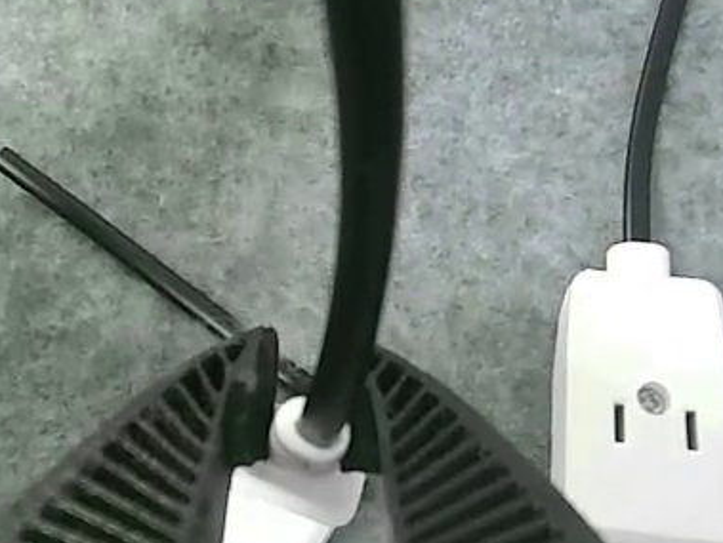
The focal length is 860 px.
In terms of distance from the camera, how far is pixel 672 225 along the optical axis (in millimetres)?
181

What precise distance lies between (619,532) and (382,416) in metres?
0.06

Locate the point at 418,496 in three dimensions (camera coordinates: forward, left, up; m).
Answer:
(0.098, -0.006, -0.025)

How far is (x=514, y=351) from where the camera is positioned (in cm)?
17.7

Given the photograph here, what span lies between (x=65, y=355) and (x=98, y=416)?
0.050 feet

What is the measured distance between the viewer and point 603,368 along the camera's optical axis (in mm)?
154

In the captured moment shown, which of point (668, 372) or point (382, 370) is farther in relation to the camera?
point (668, 372)

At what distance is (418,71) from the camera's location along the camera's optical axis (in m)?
0.20

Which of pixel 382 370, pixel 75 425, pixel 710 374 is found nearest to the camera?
pixel 382 370

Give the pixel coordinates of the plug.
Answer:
[279, 511]

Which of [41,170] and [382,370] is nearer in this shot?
[382,370]

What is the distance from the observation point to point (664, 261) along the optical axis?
0.17m

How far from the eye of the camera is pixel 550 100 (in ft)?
0.62

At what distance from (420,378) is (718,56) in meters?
0.12

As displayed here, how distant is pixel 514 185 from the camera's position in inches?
7.32

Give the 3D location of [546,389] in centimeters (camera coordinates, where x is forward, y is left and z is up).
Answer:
(17.5, -3.7, -2.4)

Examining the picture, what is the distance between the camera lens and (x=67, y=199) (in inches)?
7.48

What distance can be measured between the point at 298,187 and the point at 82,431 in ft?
0.22
